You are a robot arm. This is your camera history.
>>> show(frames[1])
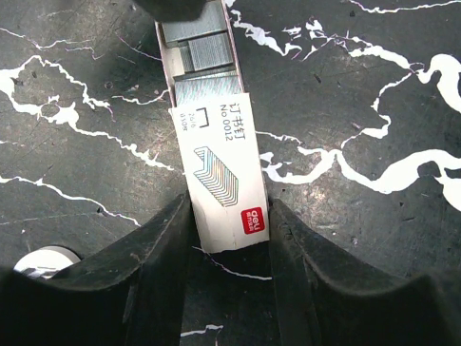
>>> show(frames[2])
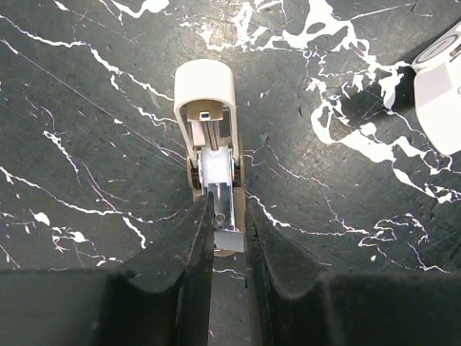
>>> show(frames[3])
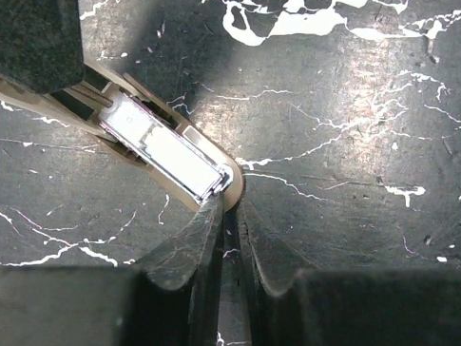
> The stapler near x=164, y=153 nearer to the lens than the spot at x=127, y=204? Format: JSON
{"estimate": true}
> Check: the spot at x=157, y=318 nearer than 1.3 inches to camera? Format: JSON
{"estimate": false}
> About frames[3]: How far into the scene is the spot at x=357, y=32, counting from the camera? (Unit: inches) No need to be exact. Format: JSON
{"estimate_in": 6}
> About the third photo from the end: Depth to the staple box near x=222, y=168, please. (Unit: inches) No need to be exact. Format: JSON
{"estimate_in": 5}
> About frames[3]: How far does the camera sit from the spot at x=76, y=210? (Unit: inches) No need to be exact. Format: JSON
{"estimate_in": 7}
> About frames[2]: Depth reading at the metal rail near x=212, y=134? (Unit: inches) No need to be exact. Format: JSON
{"estimate_in": 5}
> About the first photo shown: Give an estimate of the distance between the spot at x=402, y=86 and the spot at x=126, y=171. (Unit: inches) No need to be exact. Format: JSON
{"estimate_in": 5}
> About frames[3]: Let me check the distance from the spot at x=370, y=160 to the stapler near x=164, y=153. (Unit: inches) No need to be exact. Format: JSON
{"estimate_in": 3}
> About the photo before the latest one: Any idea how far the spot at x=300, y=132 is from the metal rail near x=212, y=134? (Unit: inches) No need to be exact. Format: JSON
{"estimate_in": 3}
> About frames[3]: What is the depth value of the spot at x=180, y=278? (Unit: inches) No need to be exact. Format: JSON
{"estimate_in": 3}
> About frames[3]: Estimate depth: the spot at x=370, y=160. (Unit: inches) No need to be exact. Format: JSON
{"estimate_in": 6}
